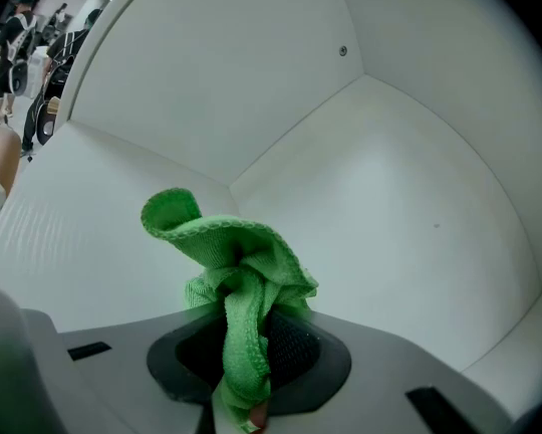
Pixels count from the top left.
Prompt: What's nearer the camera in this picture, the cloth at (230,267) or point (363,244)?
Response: The cloth at (230,267)

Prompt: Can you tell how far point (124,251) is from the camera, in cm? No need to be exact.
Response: Around 8 centimetres

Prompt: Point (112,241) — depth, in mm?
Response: Around 76 millimetres

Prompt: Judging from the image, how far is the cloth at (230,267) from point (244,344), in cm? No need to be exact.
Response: Around 5 centimetres

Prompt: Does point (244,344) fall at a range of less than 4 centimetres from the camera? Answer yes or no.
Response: No

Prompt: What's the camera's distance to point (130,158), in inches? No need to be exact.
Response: Around 5 inches

